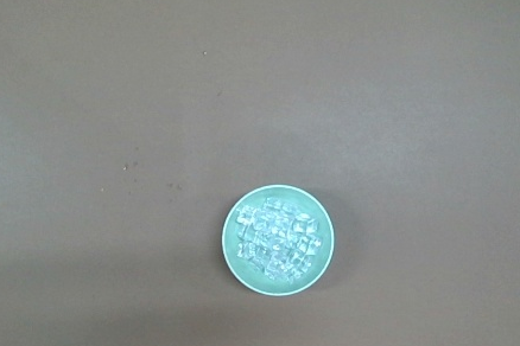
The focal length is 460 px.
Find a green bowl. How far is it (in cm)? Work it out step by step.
Location: (251, 277)
Opposite edges: (222, 240), (334, 240)
Apparent size = 334 - 222 = 112 px
Real size ≈ 13.6 cm
Depth = focal length × real size / apparent size = 460 × 13.6 / 112 = 55.9 cm
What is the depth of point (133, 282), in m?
0.602
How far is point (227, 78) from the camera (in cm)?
58.0
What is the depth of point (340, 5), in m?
0.575
